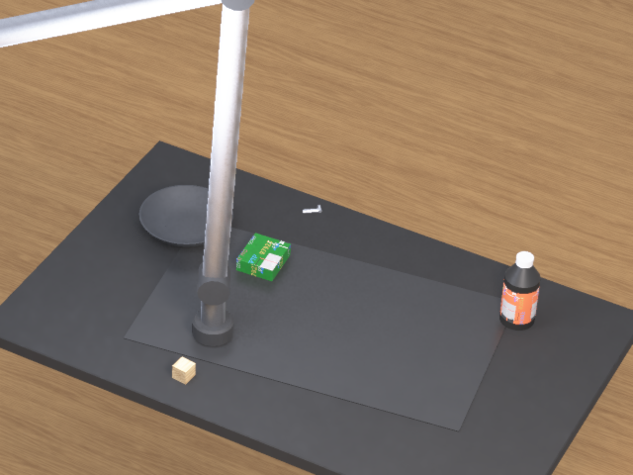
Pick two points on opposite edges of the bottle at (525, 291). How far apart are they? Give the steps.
Real size ≈ 6.0 cm
Edges: (504, 288), (538, 293)
Size in pixels = √((538 − 504)² + (293 − 288)²) = 34 px
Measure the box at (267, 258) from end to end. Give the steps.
Real size ≈ 7.8 cm
Edges: (242, 250), (283, 263)
Size in pixels = √((283 − 242)² + (263 − 250)²) = 43 px
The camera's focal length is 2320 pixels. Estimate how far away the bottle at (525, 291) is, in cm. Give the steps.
Distance = focal length × real size / size in pixels = 2320 × 6.0 / 34 = 409.4 cm
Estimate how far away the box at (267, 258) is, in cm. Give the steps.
Distance = focal length × real size / size in pixels = 2320 × 7.8 / 43 = 420.8 cm
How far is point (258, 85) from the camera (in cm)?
618.1
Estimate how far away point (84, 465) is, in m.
5.072
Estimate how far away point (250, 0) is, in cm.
357.6
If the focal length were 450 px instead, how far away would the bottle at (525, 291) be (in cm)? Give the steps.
Distance = focal length × real size / size in pixels = 450 × 6.0 / 34 = 79.4 cm
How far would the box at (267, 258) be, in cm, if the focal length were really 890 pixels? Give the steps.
Distance = focal length × real size / size in pixels = 890 × 7.8 / 43 = 161.4 cm
